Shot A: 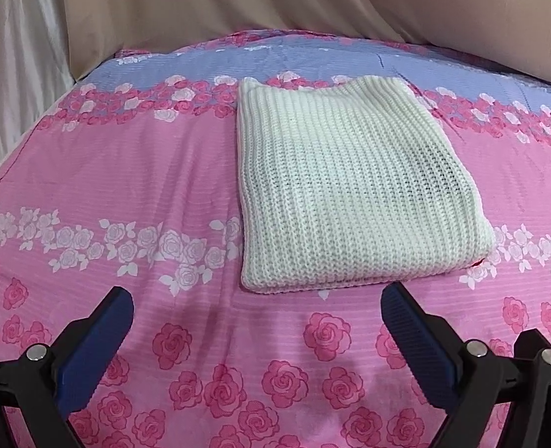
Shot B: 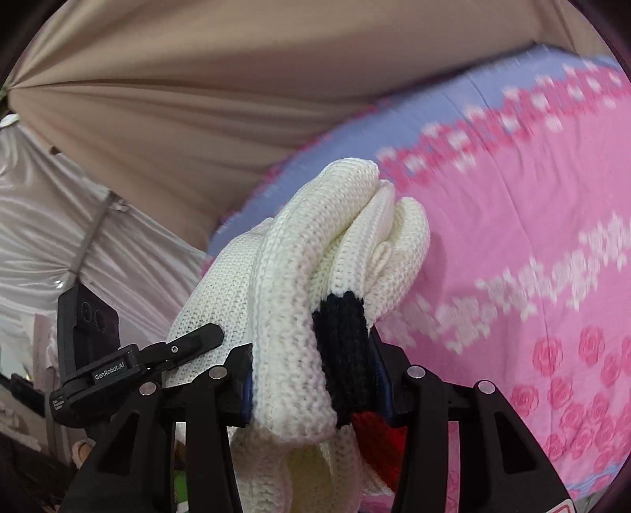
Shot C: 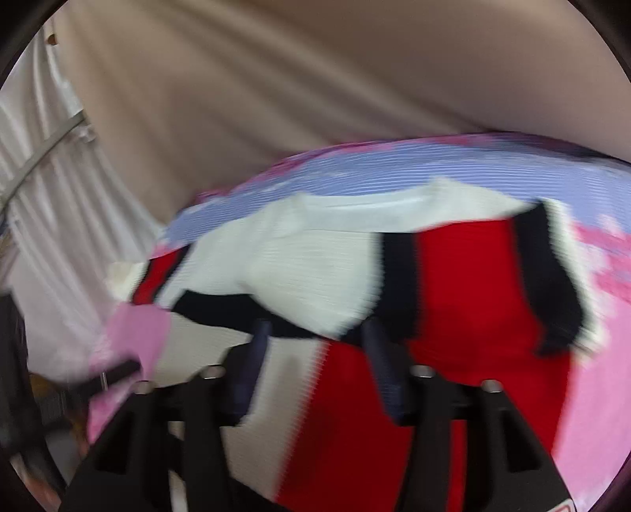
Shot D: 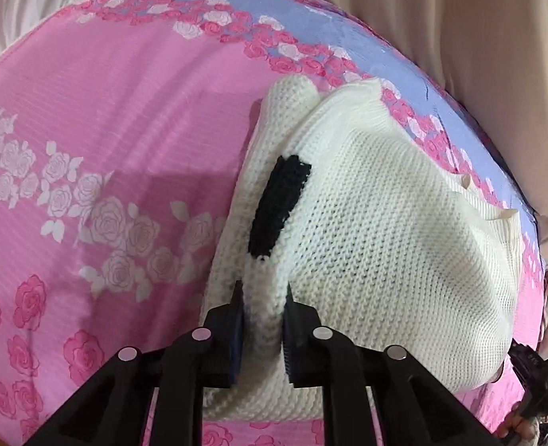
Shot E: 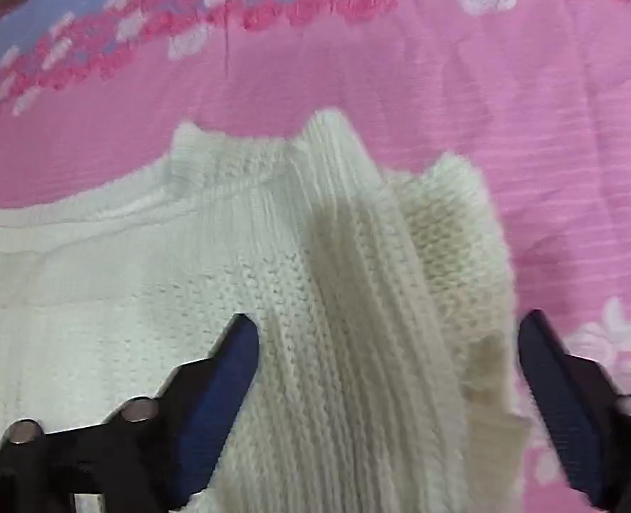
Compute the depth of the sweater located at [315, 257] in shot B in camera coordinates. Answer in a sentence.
The z-distance from the camera to the sweater located at [315, 257] in shot B is 0.11 m.

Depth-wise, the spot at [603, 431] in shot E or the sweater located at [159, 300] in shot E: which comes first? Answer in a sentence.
Depth-wise, of the spot at [603, 431] in shot E and the sweater located at [159, 300] in shot E, the nearer is the spot at [603, 431] in shot E.

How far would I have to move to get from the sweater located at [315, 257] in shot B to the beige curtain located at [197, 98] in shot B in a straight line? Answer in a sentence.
The distance of the sweater located at [315, 257] in shot B from the beige curtain located at [197, 98] in shot B is about 0.62 m.

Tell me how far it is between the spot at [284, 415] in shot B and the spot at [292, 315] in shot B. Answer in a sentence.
Taking depth into account, the spot at [284, 415] in shot B and the spot at [292, 315] in shot B are 0.04 m apart.

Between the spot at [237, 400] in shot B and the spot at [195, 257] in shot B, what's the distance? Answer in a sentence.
Between the spot at [237, 400] in shot B and the spot at [195, 257] in shot B, the distance is 0.91 m.

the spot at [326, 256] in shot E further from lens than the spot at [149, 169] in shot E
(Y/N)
N

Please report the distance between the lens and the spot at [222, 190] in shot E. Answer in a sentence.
Seen from the camera, the spot at [222, 190] in shot E lies at a depth of 0.18 m.

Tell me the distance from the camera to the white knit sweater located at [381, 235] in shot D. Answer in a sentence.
The z-distance from the camera to the white knit sweater located at [381, 235] in shot D is 0.14 m.

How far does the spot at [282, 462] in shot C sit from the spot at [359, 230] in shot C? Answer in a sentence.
Going straight from the spot at [359, 230] in shot C to the spot at [282, 462] in shot C covers 0.26 m.

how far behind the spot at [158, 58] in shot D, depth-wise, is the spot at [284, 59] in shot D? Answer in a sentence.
The depth gap between the spot at [158, 58] in shot D and the farther spot at [284, 59] in shot D is 0.05 m.

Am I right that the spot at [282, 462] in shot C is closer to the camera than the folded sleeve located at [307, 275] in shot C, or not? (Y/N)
Y

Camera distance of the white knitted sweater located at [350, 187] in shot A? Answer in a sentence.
From the lens, the white knitted sweater located at [350, 187] in shot A is about 0.23 m away.

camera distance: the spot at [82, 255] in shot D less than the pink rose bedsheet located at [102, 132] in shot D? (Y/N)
Y

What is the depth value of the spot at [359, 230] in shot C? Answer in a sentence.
From where the picture was taken, the spot at [359, 230] in shot C is about 0.29 m away.

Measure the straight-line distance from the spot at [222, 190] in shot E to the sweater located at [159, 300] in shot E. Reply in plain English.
Straight-line distance, the spot at [222, 190] in shot E to the sweater located at [159, 300] in shot E: 0.05 m.

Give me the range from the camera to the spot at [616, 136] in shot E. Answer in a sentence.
The depth of the spot at [616, 136] in shot E is 0.15 m.

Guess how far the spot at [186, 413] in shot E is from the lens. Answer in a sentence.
Along the camera's viewing axis, the spot at [186, 413] in shot E is 0.08 m out.

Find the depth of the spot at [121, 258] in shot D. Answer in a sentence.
The estimated depth of the spot at [121, 258] in shot D from the camera is 0.12 m.

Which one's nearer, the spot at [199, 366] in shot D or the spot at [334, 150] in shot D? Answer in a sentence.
Of the spot at [199, 366] in shot D and the spot at [334, 150] in shot D, the shallower in depth is the spot at [199, 366] in shot D.

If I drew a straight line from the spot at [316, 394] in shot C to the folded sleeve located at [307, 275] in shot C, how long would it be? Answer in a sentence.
The distance from the spot at [316, 394] in shot C to the folded sleeve located at [307, 275] in shot C is 0.13 m.

